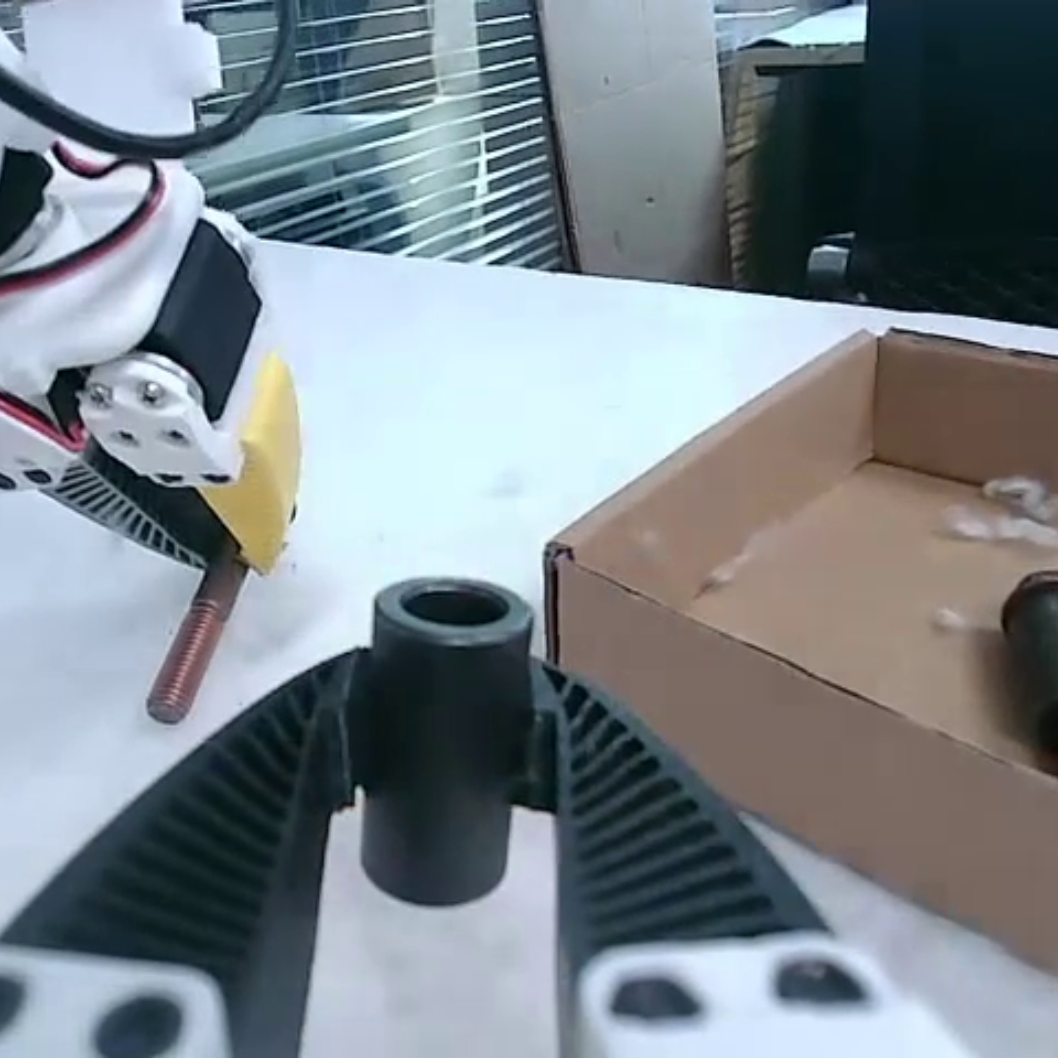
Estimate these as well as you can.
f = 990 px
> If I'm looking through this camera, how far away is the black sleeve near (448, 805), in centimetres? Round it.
About 12 cm.
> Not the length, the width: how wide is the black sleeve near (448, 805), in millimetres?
About 22 mm.
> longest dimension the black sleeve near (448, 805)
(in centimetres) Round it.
About 4 cm.
